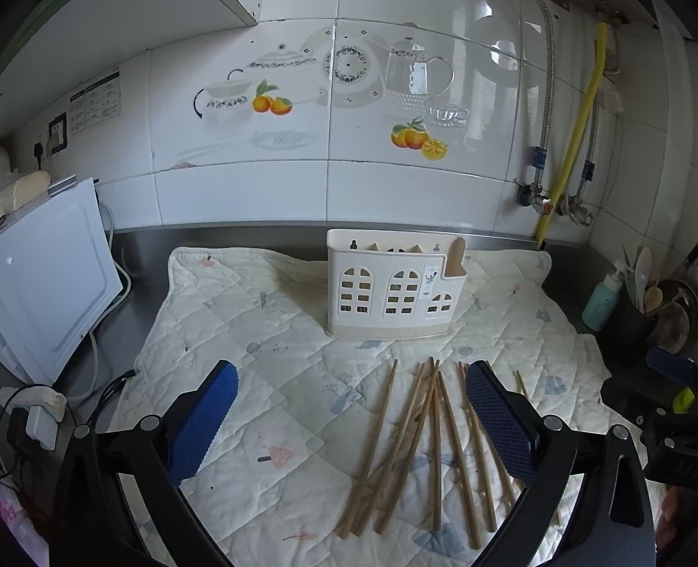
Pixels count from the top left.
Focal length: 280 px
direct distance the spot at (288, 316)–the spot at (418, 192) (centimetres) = 30.4
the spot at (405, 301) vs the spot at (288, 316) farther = spot at (288, 316)
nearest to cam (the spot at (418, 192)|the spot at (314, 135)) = spot at (314, 135)
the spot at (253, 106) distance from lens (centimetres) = 36.4
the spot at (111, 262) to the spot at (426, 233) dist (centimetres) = 57.2
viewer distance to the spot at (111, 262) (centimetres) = 40.0
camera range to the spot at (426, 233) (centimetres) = 38.9
